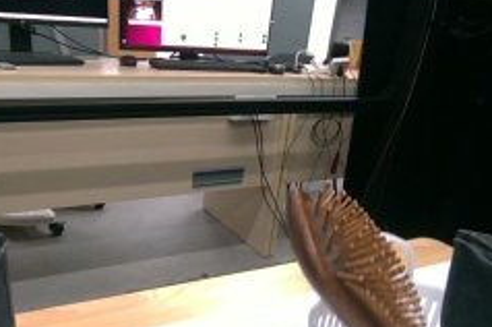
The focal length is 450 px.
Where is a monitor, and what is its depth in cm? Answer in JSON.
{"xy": [193, 15], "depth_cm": 166.5}
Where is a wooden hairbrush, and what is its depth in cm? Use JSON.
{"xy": [346, 255], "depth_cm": 23.6}
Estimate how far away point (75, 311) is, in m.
0.488
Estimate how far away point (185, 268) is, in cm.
174.5
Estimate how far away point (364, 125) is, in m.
1.434
